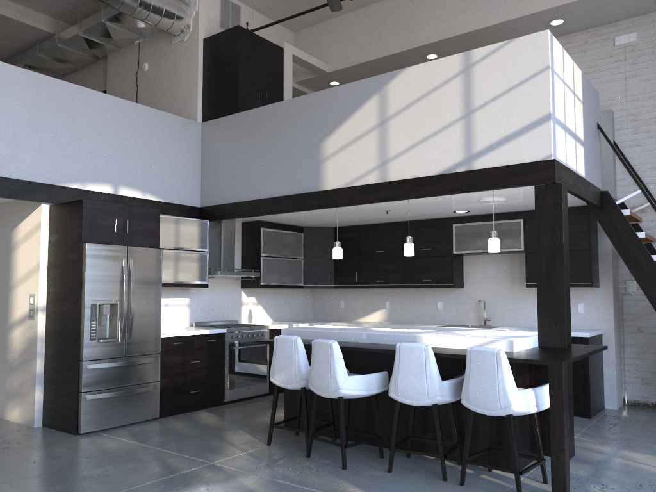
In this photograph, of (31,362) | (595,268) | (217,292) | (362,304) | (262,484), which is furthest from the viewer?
(362,304)

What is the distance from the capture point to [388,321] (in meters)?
8.18

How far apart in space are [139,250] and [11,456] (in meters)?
2.13

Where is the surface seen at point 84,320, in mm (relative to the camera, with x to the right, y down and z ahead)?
(-2252, 608, 5247)

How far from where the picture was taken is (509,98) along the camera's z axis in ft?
16.1

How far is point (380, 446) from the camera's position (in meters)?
4.50

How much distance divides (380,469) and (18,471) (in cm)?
266

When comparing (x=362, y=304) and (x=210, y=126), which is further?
(x=362, y=304)

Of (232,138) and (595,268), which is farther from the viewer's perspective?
(232,138)

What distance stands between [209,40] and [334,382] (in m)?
5.13

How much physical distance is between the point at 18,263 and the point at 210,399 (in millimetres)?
2495

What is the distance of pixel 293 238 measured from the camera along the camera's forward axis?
8185 mm

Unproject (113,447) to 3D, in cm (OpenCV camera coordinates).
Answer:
(-181, 163, 481)

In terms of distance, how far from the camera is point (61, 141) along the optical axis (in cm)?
583

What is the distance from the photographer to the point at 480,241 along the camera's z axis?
23.2ft

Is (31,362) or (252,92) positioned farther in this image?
(252,92)

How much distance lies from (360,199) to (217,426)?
2.65 m

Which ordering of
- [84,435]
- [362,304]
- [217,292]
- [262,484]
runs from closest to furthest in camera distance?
1. [262,484]
2. [84,435]
3. [217,292]
4. [362,304]

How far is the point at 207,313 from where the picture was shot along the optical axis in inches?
288

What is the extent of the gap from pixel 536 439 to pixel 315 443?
74.0 inches

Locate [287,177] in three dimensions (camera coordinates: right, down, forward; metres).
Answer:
(-0.45, -0.87, 6.39)

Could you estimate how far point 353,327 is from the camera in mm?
5667

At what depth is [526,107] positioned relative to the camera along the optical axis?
4.80 meters
